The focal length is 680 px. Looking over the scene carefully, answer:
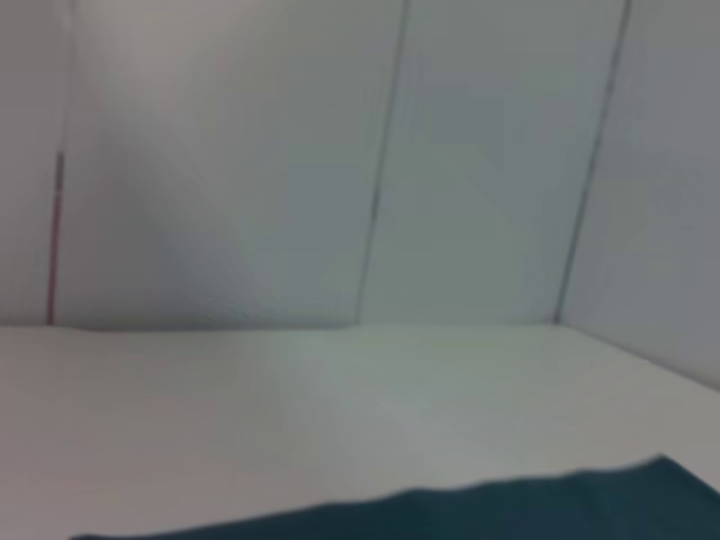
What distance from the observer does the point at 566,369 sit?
88.8cm

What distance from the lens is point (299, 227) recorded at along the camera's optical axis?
873 millimetres

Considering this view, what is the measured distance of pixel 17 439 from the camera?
52.6cm

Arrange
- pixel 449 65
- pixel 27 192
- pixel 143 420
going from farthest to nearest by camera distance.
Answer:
pixel 449 65, pixel 27 192, pixel 143 420

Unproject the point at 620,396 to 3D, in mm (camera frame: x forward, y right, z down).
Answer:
(817, 316, 144)

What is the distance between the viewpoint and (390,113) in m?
0.893

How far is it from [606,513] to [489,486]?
8.9 cm

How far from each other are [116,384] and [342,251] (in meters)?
0.358

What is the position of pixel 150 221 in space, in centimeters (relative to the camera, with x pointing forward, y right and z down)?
(79.6, -23.4, -6.2)

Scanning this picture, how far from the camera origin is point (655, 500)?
22.04 inches

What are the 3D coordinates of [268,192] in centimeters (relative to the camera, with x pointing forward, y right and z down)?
(84.5, -10.4, -10.1)

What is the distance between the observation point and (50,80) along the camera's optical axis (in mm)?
723

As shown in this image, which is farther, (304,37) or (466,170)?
(466,170)

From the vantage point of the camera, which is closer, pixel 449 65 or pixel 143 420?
pixel 143 420

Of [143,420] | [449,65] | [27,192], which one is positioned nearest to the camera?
[143,420]

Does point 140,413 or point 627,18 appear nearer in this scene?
point 140,413

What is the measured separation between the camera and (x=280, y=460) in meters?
0.546

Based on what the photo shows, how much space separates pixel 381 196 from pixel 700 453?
1.557 feet

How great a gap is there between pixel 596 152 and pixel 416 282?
361 millimetres

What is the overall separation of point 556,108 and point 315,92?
38.4cm

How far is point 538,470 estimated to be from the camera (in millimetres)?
599

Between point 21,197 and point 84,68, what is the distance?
0.503 ft

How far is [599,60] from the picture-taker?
1027 millimetres
